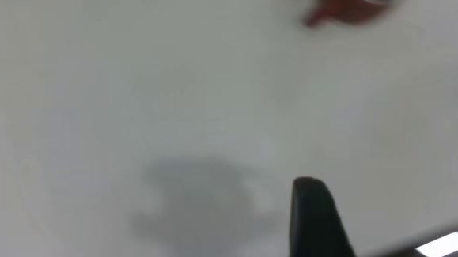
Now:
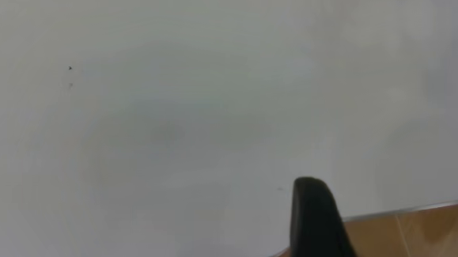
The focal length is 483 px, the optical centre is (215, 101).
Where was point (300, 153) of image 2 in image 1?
[271, 233]
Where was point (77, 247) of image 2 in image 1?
out of view
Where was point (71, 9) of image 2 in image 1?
[34, 132]
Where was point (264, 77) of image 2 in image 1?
[228, 166]
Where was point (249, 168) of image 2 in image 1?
[231, 256]
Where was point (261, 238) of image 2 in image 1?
out of view
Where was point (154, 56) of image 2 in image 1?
[125, 166]
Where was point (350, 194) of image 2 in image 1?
out of view
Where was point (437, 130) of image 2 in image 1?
[381, 187]
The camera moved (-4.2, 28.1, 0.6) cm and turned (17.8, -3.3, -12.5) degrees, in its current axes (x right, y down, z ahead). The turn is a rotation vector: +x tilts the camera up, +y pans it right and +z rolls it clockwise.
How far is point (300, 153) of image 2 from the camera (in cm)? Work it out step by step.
Same point in image 1: (271, 233)
Lens distortion: small
With the camera's turn undone = (271, 233) rotated by (-17.8, 3.3, 12.5) degrees = (257, 431)
Disparity in y = 431 − 153 = 278 px
Pixels from centre = 431 − 101 = 330 px
Depth = (focal length × move down − pixels from centre × move ahead) / disparity = (483 × 28.1 − 330 × 0.6) / 278 = (13572.3 − 198) / 278 = 13374.3 / 278 = 48.1 cm
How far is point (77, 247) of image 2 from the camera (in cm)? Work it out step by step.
Same point in image 1: out of view, so can't triangulate
Depth by eye ≈ 45.2 cm
